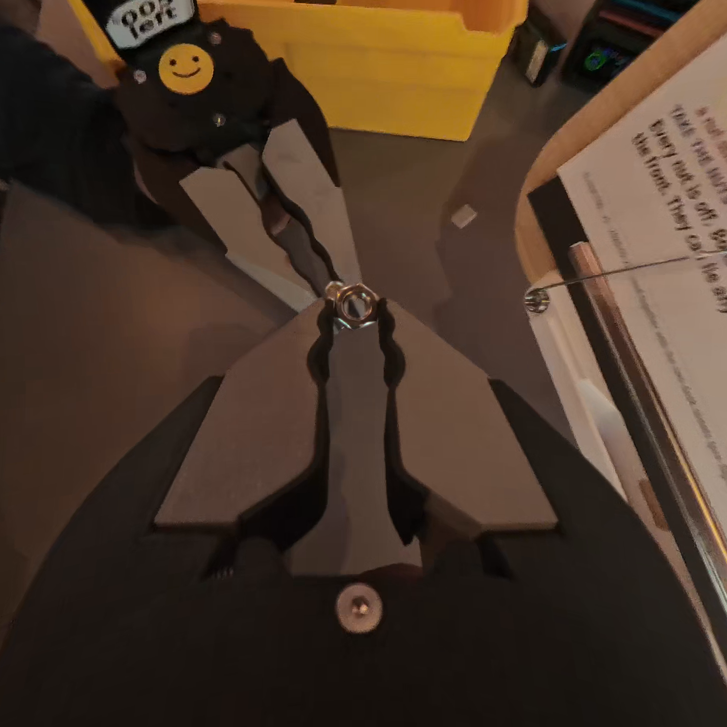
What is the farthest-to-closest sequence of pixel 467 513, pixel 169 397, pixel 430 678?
1. pixel 169 397
2. pixel 467 513
3. pixel 430 678

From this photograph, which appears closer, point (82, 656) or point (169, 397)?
point (82, 656)

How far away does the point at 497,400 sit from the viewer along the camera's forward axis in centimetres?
9.1

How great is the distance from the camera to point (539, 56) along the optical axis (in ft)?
0.978

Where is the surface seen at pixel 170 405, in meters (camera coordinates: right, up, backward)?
(-0.133, -0.028, -0.269)

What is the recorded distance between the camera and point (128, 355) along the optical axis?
27.8cm

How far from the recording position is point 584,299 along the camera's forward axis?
6.93 inches

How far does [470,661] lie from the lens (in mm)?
48

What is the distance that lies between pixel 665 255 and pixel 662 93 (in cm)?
6.2

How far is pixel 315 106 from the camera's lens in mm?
185

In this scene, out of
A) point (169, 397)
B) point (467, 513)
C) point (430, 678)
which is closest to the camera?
point (430, 678)

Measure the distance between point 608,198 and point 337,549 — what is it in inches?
9.26

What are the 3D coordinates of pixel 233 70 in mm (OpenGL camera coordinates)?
(-63, 141, -179)

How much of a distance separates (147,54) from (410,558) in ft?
0.992

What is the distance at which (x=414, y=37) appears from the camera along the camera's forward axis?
22.5 centimetres

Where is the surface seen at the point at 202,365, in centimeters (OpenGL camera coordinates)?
(-11.4, -0.1, -27.5)

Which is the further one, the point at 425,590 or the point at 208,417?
the point at 208,417

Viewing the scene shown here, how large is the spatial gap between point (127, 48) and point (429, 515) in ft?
0.759

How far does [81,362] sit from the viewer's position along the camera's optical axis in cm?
27.8

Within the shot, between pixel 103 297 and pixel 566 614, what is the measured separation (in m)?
0.334

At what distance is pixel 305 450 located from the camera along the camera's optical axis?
78mm

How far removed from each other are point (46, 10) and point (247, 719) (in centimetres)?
58.1
